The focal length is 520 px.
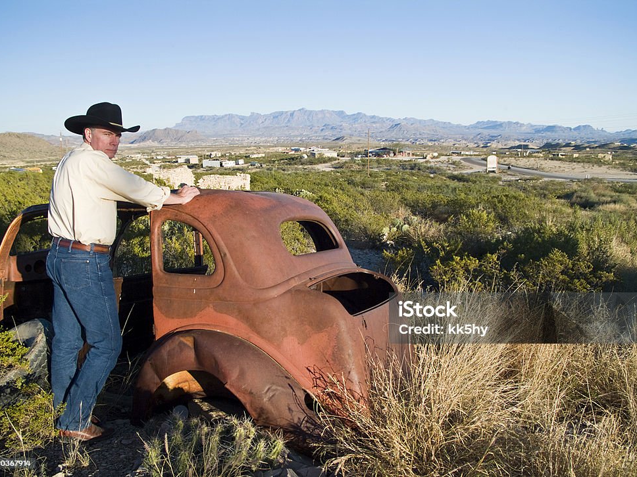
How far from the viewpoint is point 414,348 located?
12.0 feet

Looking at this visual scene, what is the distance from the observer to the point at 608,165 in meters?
58.0

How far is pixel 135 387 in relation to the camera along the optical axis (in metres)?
3.47

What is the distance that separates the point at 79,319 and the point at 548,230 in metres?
6.52

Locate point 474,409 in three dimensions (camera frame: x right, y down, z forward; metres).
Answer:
(0.94, 1.03, 3.12)

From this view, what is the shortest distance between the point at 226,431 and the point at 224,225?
1324mm

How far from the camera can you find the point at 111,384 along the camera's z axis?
4.27 meters

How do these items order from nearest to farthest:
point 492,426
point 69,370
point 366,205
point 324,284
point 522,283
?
1. point 492,426
2. point 69,370
3. point 324,284
4. point 522,283
5. point 366,205

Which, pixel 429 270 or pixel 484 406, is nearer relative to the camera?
pixel 484 406

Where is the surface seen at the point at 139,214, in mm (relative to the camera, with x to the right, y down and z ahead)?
(-1557, -209, 4518)

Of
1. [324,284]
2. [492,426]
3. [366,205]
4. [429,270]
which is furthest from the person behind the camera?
[366,205]

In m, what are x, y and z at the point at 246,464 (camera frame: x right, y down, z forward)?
(-0.39, 1.21, 2.78)

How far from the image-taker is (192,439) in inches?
118

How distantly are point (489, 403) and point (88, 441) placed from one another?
2633mm

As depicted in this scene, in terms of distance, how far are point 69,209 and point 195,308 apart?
1.05 m

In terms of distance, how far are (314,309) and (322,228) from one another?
1265 millimetres

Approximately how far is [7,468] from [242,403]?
4.46ft

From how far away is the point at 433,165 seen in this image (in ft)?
196

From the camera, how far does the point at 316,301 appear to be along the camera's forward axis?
3172mm

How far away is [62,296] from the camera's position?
3.53 metres

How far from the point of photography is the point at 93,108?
3553 millimetres

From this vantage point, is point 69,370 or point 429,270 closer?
point 69,370

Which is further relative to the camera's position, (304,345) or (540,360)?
(540,360)
